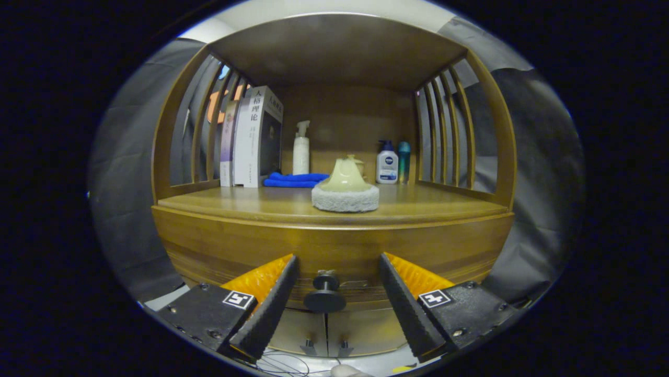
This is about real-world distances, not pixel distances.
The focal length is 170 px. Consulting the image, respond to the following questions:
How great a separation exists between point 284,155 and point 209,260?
0.404 m

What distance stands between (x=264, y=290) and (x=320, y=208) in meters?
0.106

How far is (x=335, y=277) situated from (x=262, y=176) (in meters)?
0.297

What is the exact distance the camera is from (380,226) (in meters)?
0.143

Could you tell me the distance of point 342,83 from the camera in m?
0.440

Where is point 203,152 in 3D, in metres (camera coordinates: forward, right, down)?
(0.748, -0.837, -0.270)

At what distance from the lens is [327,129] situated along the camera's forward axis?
472mm

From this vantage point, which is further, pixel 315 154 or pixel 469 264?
pixel 315 154

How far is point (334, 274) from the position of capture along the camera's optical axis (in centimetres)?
14.3

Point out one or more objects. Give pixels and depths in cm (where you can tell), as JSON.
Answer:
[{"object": "wooden countertop", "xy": [251, 201], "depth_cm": 19.0}, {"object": "small cream lidded pot", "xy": [358, 163]}, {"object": "drawer knob", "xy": [325, 295], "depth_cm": 10.7}, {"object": "teal bottle", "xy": [403, 159], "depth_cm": 47.0}, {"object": "folded blue cloth", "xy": [293, 178], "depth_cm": 34.7}, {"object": "white pump bottle", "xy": [301, 149], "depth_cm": 43.2}]

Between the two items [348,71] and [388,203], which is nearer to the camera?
[388,203]

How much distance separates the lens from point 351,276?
144mm

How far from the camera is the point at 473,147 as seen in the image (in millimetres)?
232

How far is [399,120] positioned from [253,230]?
0.524m

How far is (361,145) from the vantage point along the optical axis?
48.3 centimetres

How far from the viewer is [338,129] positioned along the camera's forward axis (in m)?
0.473

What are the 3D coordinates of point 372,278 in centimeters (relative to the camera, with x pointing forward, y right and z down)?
(14.5, 3.4, 10.1)

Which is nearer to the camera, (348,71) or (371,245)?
(371,245)
